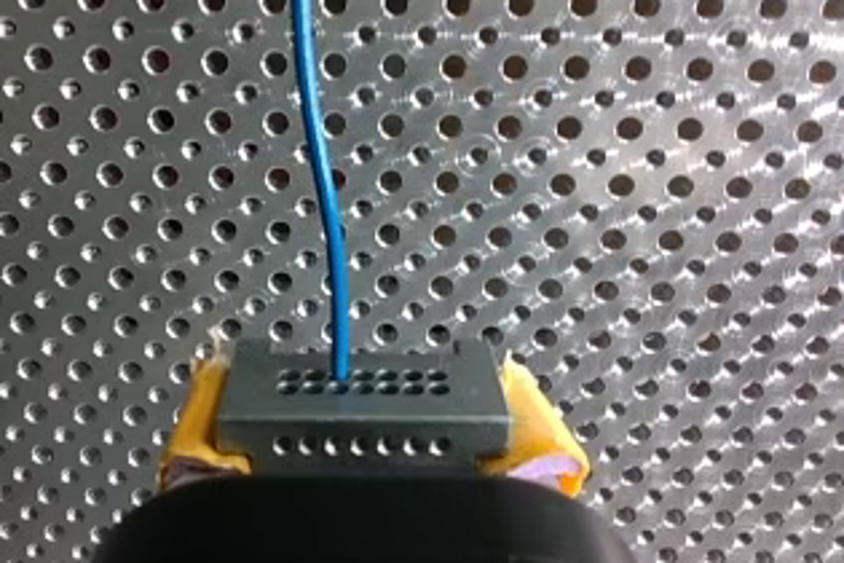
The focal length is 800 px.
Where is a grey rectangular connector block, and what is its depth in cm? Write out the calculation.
Location: (413, 416)
Endpoints: (221, 407), (507, 407)
Size in the image = 507 - 221 = 286 px
True size ≈ 3.9 cm
Depth = focal length * true size / size in the image = 800 * 3.9 / 286 = 10.9 cm
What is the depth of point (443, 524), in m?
0.078
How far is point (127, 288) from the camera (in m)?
0.305
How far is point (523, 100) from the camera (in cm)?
27.3
